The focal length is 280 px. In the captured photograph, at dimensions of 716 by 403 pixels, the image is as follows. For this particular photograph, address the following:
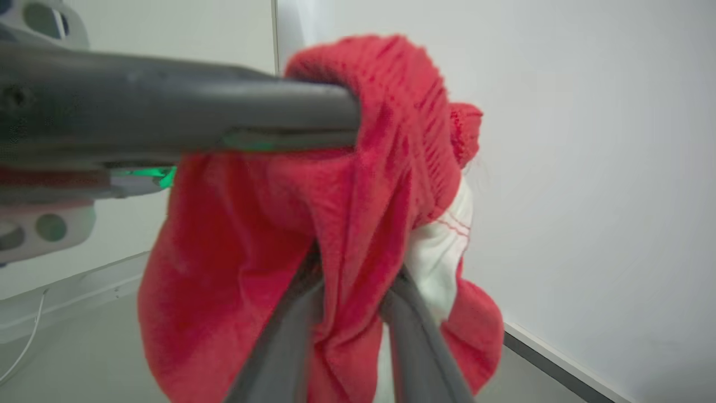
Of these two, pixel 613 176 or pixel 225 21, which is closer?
pixel 613 176

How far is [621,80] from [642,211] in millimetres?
197

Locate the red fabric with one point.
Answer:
(358, 224)

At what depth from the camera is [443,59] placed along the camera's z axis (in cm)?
55.2

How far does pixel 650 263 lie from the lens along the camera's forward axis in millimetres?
403

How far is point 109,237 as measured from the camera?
671 millimetres

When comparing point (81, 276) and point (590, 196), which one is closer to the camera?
point (590, 196)

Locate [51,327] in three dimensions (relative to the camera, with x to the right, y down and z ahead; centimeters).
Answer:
(-63.0, 22.1, 53.4)

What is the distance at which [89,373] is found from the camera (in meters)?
0.479

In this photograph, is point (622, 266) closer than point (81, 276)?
Yes

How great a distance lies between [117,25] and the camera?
617 mm

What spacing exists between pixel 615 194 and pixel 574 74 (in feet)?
0.654

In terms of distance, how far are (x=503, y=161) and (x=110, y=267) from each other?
0.942 metres

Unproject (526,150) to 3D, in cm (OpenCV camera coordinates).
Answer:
(31.4, -13.1, 49.2)

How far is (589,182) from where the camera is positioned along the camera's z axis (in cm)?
43.5

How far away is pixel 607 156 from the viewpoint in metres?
0.406

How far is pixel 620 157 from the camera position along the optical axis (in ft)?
1.294

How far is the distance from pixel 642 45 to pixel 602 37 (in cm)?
5.1
